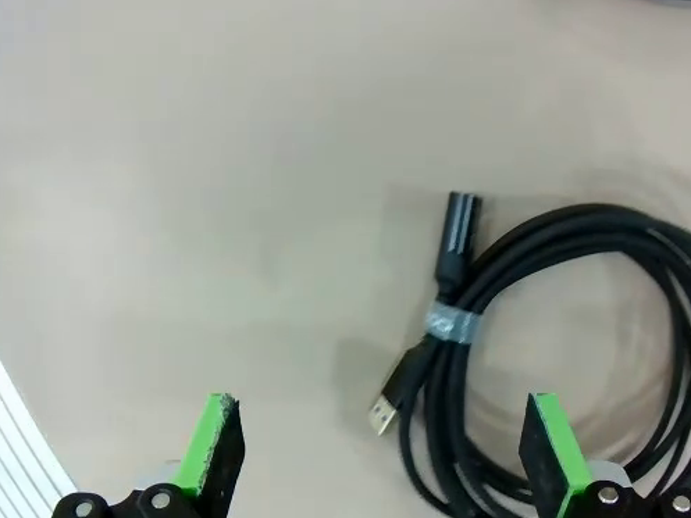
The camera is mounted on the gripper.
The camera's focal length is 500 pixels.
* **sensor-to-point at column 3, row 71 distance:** 0.21 m
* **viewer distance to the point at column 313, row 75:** 0.19 m
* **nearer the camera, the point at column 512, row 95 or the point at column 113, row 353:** the point at column 512, row 95
